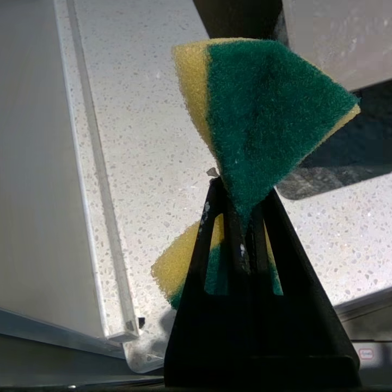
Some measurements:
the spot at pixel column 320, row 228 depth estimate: 31.9 centimetres
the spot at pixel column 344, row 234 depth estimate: 31.4 centimetres
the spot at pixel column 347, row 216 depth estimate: 32.1 centimetres
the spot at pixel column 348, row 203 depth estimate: 32.7 centimetres
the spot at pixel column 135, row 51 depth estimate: 44.8 centimetres
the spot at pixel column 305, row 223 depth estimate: 32.2 centimetres
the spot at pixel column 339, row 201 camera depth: 32.9 centimetres
